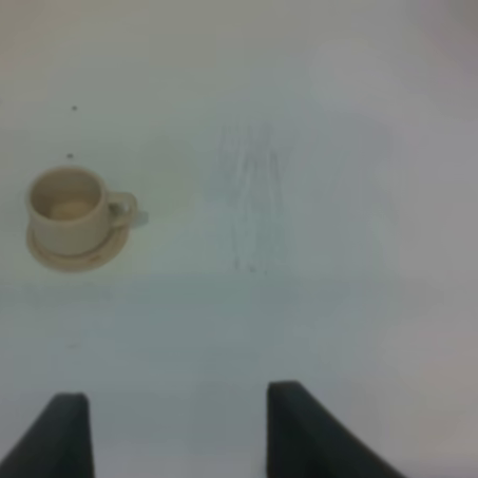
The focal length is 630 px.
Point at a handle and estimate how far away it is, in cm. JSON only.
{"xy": [121, 201], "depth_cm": 46.0}
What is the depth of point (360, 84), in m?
0.573
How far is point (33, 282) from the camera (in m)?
0.455
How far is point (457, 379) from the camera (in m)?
0.395
